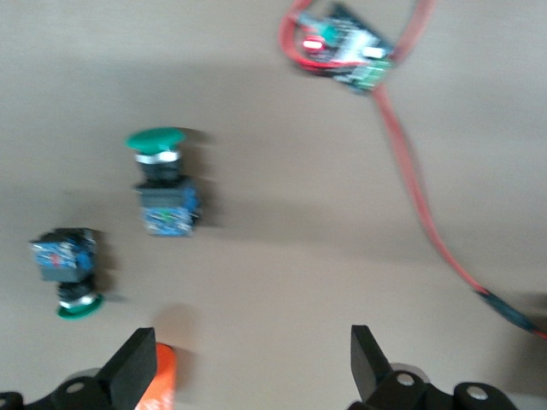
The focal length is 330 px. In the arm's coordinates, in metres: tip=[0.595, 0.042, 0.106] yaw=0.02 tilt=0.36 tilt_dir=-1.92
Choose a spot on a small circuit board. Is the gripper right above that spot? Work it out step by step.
Small circuit board: at (346, 51)
Spot straight below the gripper: (282, 226)
Offset right in the image ~ 0.043 m
Offset up in the image ~ 0.129 m
Image right, in the arm's axes = (cos(yaw), sin(yaw)) = (cos(0.02), sin(0.02)) = (1.000, 0.020)
Image up, in the arm's axes = (-sin(yaw), cos(yaw)) = (-0.020, 1.000)
Move = offset right * image right + offset up * image up = 0.043 * (1.000, 0.020) + 0.129 * (-0.020, 1.000) = (0.040, 0.130) m
New position = tip + move = (0.595, 0.042) + (0.040, 0.130) = (0.635, 0.172) m
Distance to move = sqrt(0.040**2 + 0.130**2) = 0.136 m
Lined up (within 0.02 m)? 0.136 >= 0.02, so no
